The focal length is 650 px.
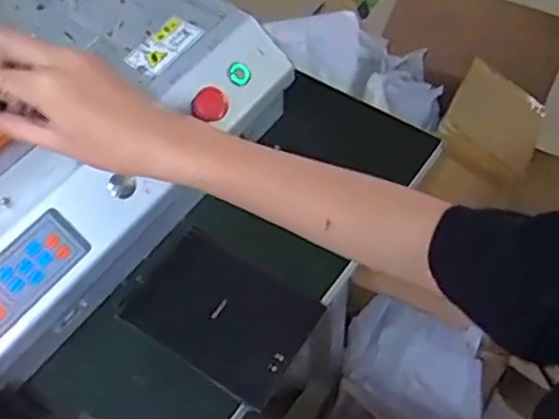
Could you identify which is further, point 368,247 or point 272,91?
point 272,91

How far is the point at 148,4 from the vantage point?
60.7cm

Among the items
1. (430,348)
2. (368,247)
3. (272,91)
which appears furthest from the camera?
(430,348)

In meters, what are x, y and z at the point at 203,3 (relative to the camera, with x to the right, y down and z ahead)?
(-0.071, -0.194, 0.604)

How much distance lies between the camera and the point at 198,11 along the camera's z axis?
602 millimetres

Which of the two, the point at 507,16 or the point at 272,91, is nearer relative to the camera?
the point at 272,91

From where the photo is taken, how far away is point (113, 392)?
538 millimetres

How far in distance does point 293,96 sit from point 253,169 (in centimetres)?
23.9

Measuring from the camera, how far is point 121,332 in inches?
21.69

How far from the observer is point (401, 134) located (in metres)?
0.660

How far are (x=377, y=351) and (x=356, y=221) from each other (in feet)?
2.070

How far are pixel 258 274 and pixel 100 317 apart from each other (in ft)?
0.466

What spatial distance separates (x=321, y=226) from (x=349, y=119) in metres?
0.242

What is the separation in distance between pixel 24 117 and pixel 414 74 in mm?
842

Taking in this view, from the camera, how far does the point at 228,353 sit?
0.537m

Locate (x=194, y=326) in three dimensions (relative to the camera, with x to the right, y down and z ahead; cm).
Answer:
(-7.0, 9.7, 54.5)

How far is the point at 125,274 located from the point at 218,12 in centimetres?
25.5

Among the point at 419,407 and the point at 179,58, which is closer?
the point at 179,58

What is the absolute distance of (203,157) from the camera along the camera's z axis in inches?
16.95

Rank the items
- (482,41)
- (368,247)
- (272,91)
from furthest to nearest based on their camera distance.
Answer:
(482,41) → (272,91) → (368,247)

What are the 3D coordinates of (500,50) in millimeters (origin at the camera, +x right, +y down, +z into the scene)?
(386, -278, 1128)

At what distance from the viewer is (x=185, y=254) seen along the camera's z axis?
0.567 metres

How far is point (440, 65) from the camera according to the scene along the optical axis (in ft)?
3.744
